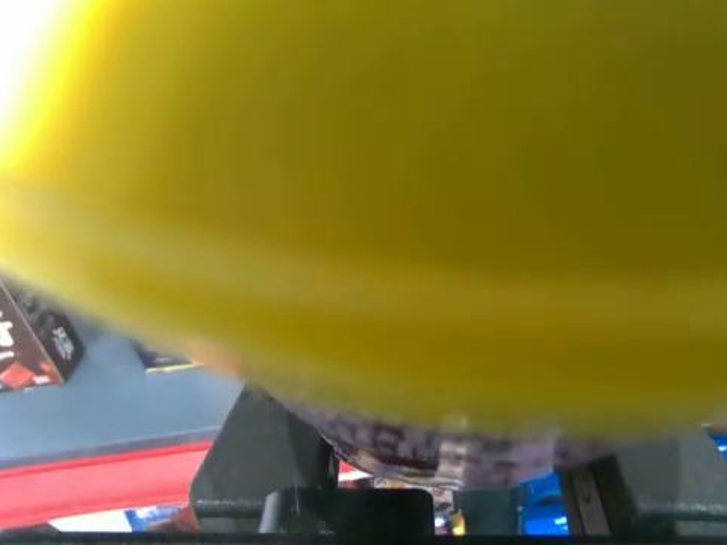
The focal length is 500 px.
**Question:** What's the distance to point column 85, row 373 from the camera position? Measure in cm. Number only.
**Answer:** 40.6

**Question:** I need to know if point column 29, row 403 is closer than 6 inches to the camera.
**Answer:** No.

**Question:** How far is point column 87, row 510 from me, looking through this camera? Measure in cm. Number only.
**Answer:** 34.7

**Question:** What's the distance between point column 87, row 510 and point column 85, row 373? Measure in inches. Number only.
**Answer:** 4.2

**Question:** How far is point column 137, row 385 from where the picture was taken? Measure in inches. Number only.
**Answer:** 15.3

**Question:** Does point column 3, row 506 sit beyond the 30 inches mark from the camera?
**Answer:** No.

